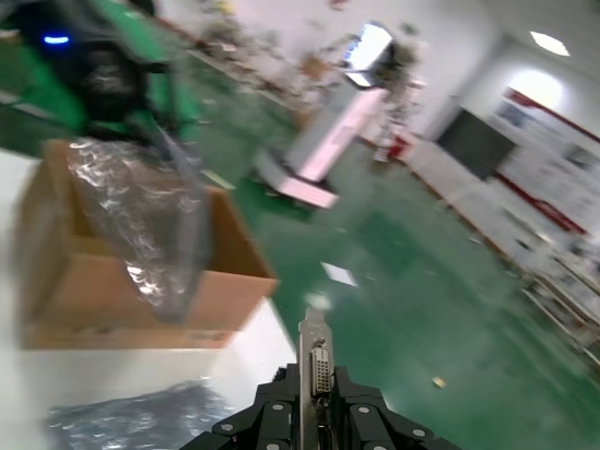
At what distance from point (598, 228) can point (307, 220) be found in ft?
18.184

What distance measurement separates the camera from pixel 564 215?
7.102 meters

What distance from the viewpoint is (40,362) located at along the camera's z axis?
1.702ft

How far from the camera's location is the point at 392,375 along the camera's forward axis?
99.11 inches

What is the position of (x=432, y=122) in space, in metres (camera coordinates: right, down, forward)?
(2.770, -2.145, 8.990)

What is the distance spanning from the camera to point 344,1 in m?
7.088

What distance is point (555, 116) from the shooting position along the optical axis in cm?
745.8

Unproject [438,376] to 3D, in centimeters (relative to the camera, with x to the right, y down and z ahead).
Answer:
(93.0, 101.6, 288.8)

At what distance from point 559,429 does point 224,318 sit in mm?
3850

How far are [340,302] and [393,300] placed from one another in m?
0.783

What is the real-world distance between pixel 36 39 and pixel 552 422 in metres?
4.289

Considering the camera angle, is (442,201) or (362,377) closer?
(362,377)

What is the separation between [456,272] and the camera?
5.457 metres

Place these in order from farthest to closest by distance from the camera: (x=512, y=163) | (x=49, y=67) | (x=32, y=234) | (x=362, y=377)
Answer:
(x=512, y=163), (x=362, y=377), (x=32, y=234), (x=49, y=67)

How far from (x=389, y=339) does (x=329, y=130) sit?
1.623 m

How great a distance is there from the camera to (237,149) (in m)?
4.008

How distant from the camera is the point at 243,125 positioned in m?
4.770

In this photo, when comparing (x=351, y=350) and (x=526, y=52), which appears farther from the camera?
(x=526, y=52)

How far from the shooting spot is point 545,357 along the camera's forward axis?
4.955m

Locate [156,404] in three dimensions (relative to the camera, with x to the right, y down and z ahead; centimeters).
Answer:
(-18.1, 22.7, 53.7)

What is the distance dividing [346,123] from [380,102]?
33.3cm

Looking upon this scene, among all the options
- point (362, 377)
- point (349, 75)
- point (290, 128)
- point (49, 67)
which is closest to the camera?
point (49, 67)

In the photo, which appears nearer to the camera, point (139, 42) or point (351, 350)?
point (139, 42)
